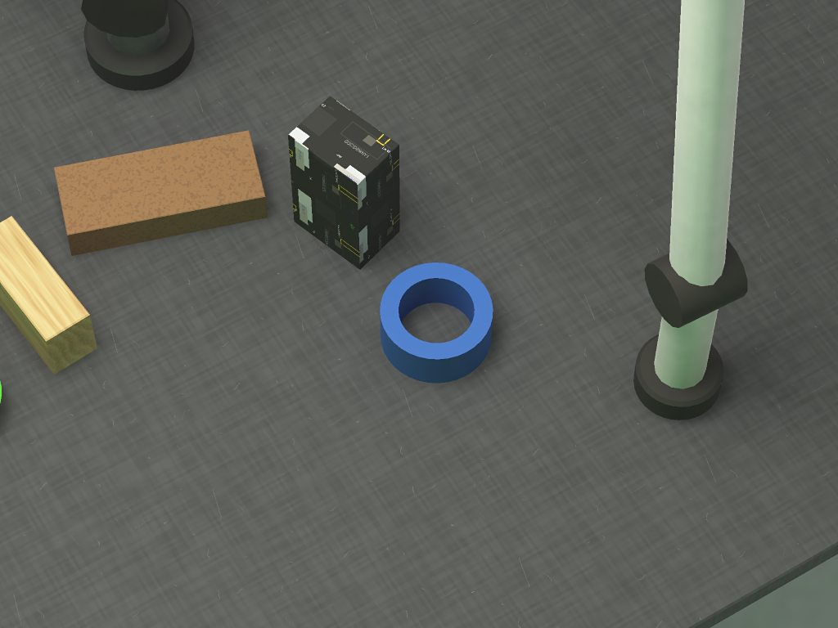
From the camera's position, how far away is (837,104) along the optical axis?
271.6cm

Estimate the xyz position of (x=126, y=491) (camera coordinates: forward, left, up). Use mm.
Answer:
(2473, 286, -173)

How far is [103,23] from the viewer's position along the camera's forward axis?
2635 mm

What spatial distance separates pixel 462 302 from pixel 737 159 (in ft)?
1.149

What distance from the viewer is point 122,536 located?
8.031ft

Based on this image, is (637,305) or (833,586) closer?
(637,305)

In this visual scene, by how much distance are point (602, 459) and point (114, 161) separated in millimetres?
596

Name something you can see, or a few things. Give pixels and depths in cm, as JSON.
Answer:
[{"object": "block", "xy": [42, 302], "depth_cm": 250.4}]

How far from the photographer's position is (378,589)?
2420mm

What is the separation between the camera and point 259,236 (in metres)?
2.626

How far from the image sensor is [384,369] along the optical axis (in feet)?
8.350

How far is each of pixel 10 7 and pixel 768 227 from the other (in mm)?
862

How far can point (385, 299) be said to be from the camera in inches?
99.65

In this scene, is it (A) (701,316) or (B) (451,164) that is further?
(B) (451,164)

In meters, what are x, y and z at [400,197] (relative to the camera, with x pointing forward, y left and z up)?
(2.652, 0.019, 0.122)

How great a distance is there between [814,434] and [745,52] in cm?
47.3

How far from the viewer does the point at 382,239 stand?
2606mm

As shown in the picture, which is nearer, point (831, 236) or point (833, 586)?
point (831, 236)
